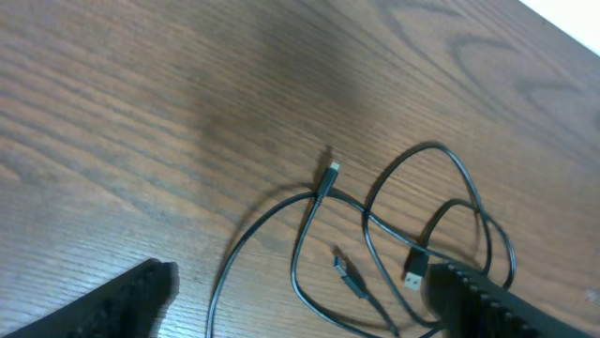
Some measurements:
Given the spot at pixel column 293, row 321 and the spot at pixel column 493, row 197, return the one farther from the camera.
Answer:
the spot at pixel column 493, row 197
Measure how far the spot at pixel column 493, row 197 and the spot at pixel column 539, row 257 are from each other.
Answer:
3.6 inches
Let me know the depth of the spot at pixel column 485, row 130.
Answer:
12.8 inches
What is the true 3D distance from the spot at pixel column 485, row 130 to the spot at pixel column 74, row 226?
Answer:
14.8 inches
